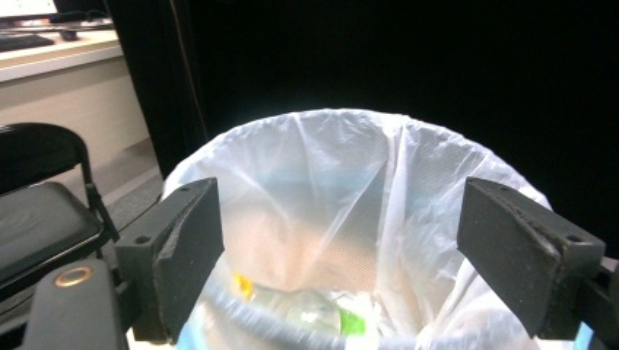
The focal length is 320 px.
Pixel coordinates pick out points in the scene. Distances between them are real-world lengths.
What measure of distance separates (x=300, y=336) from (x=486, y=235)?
7.5 cm

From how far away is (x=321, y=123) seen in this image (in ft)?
0.99

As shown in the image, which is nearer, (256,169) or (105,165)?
(256,169)

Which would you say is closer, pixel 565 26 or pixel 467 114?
pixel 565 26

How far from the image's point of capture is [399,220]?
31.7 cm

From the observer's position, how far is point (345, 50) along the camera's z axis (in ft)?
3.65

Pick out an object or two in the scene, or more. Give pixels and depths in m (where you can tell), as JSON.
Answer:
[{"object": "bin liner", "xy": [343, 197], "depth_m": 0.335}, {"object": "rubbish", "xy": [307, 309]}]

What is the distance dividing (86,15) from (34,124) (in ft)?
3.96

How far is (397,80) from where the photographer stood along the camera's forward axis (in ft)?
3.57

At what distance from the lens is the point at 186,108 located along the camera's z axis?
1358mm

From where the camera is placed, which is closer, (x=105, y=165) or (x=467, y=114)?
(x=467, y=114)

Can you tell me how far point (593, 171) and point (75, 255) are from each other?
153.0 centimetres

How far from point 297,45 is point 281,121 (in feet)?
3.26

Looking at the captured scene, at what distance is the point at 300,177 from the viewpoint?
1.054ft

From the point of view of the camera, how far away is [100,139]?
4.826 feet

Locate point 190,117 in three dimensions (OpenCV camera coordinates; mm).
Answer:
(-515, -250, 1383)

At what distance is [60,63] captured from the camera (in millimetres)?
1208

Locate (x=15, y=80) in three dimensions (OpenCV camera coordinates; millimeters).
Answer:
(-1046, -334, 1122)
